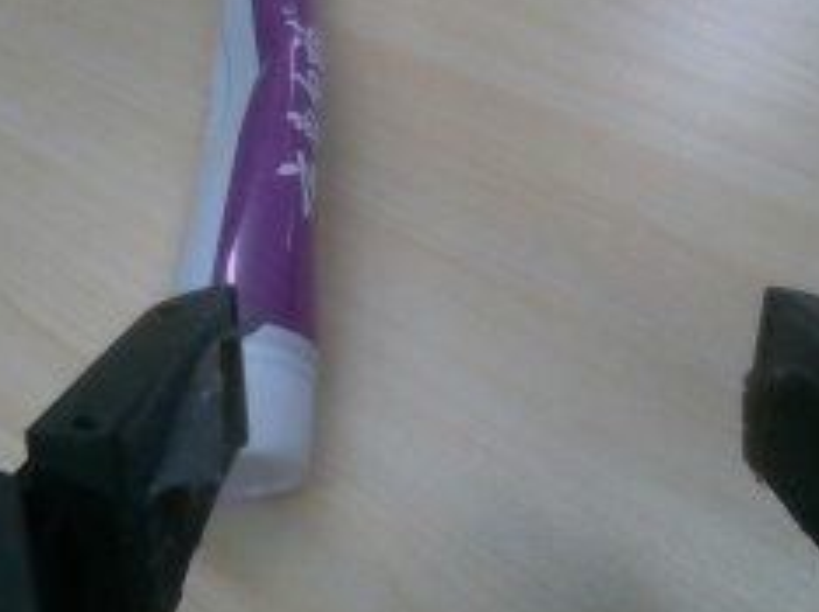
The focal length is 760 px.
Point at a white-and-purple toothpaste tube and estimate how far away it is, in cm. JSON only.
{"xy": [250, 236], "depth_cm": 14.3}
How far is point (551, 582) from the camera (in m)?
0.138
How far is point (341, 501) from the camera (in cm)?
14.7
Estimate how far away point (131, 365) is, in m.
0.075
